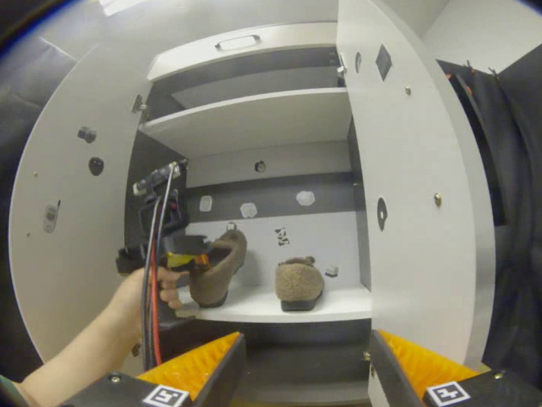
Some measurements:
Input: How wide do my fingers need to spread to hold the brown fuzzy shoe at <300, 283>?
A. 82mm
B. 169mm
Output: A. 82mm
